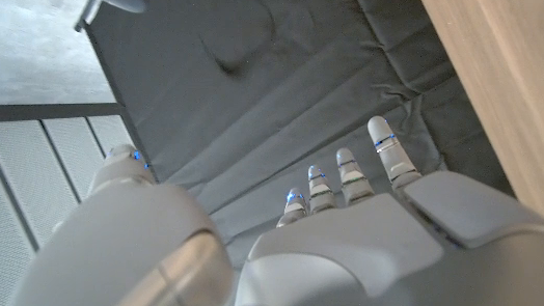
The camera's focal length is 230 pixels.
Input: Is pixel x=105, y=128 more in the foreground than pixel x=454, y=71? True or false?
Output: false
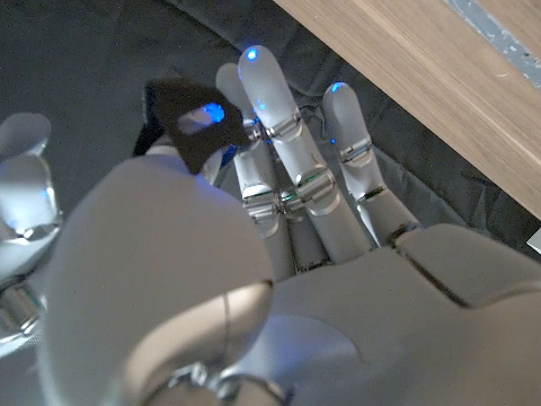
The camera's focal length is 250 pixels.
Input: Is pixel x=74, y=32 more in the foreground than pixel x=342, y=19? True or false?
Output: false
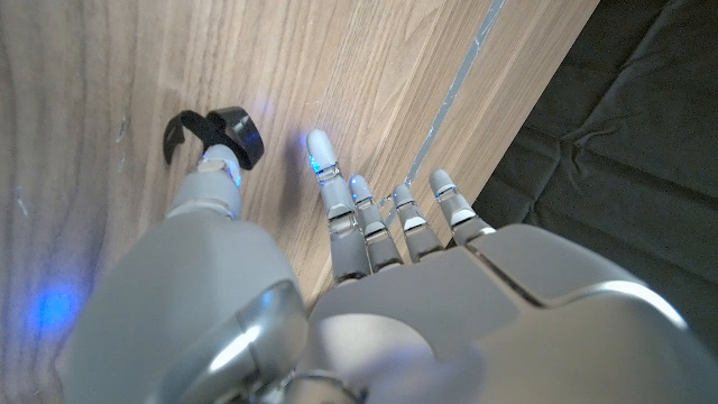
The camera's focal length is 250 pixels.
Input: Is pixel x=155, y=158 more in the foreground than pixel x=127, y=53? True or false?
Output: false
